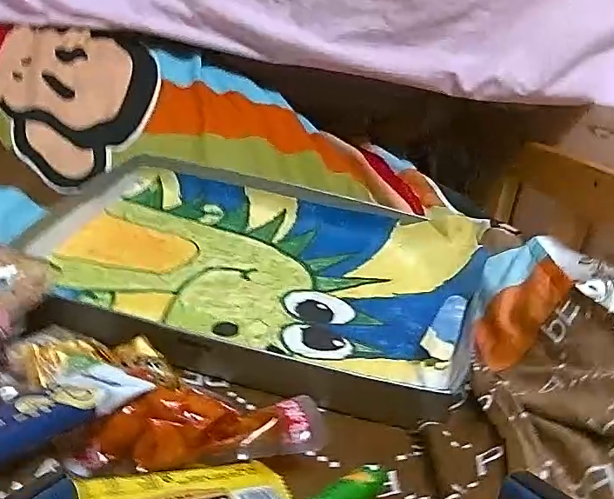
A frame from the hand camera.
> Please tell me whether the shallow metal tray located at 245,370 or the orange pack located at 186,427 is farther from the camera. Reply in plain English.
The shallow metal tray sits farther back.
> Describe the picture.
A shallow tray with a colourful cartoon picture in it sits on patterned bedding, with shiny wrapped packets in front of it.
> For point 593,442 and point 365,462, whose distance to the camera is larger? Reply in plain English.
It's point 365,462.
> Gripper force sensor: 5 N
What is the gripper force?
5 N
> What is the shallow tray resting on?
The shallow tray is resting on rumpled, patterned brown fabric.
> From the camera, how far is point 479,147? Reply in plain English.
Its depth is about 920 millimetres.
> From the camera, how far is point 476,147? Reply in plain English.
It's 928 millimetres away.
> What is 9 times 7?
9 times 7 is 63.
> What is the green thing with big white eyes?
It is a cartoon of a spiky, dragon-like creature.
